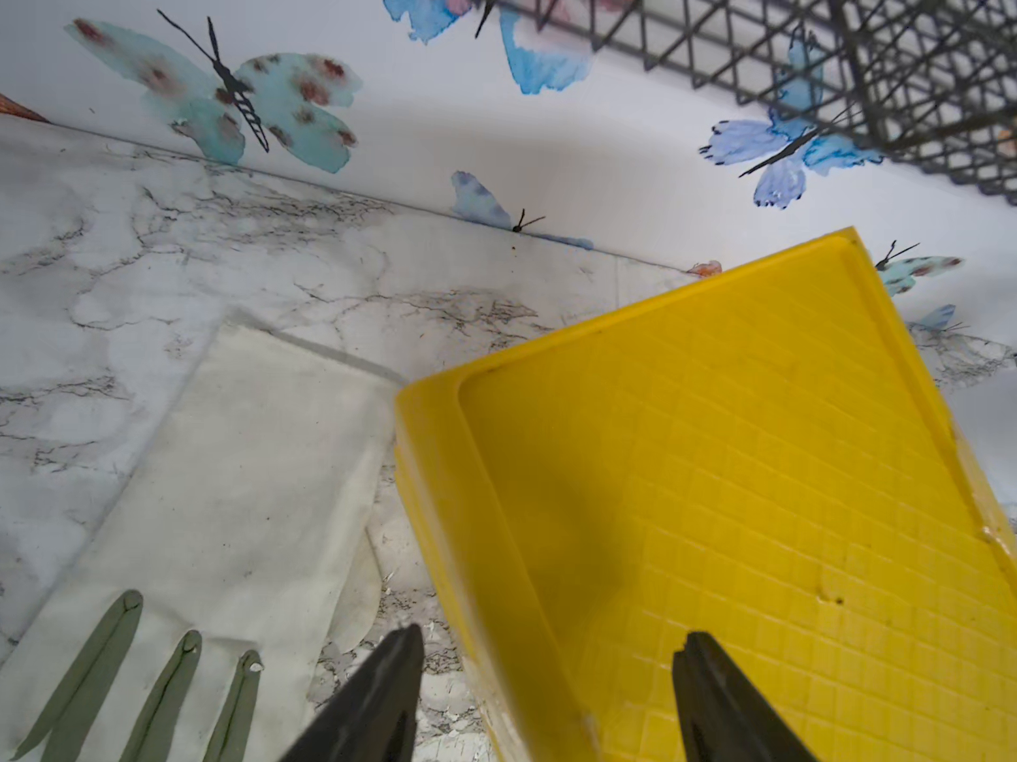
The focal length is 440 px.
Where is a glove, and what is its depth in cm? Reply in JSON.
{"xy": [153, 678], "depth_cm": 23.7}
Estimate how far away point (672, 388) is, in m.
0.130
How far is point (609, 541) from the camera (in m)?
0.113
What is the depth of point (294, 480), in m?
0.285
